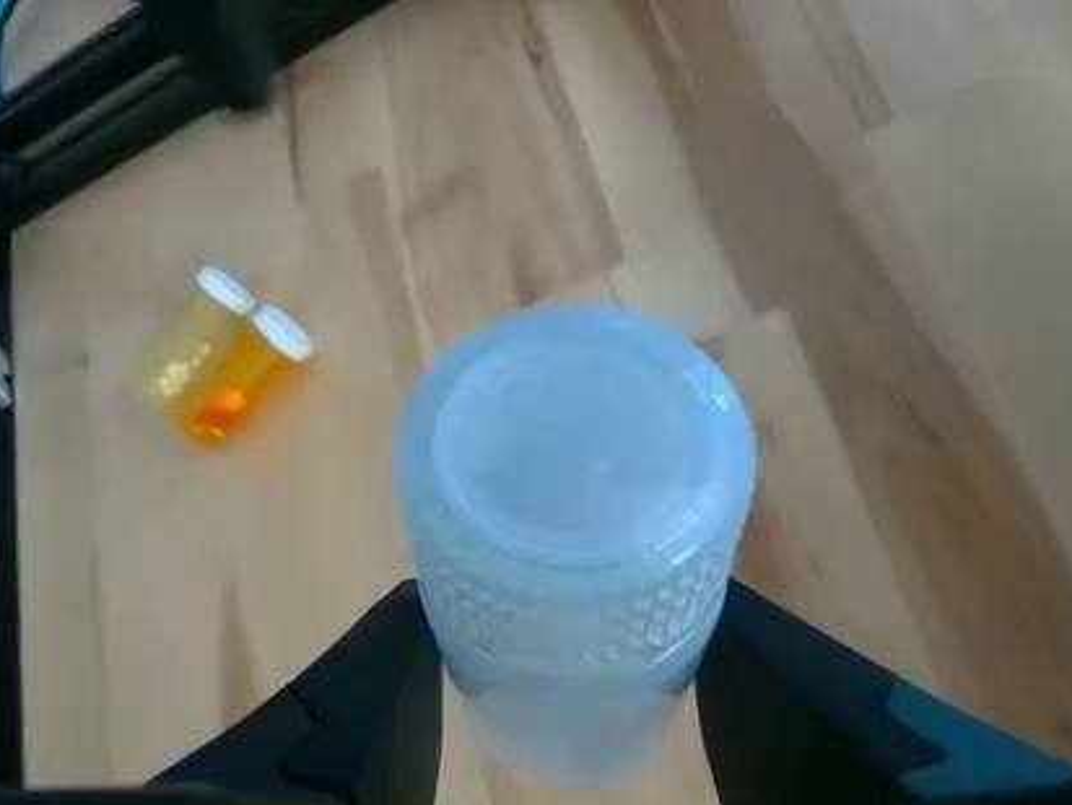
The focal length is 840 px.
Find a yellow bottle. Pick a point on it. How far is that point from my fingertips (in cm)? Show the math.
Where the fingertips would meet: at (573, 611), depth ≈ 10.9 cm
Yellow bottle: at (271, 354), depth ≈ 35.1 cm
Ahead = object depth - fingertip depth = 35.1 - 10.9 = 24.2 cm
Right of the fingertips ≈ -10.3 cm
Down from the fingertips ≈ -6.6 cm
Total distance = √(ahead² + right² + down²) = √(24.2² + (-10.3)² + (-6.6)²) = 27.1 cm
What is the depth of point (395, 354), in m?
0.340
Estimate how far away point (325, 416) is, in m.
0.346
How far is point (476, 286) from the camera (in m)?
0.332
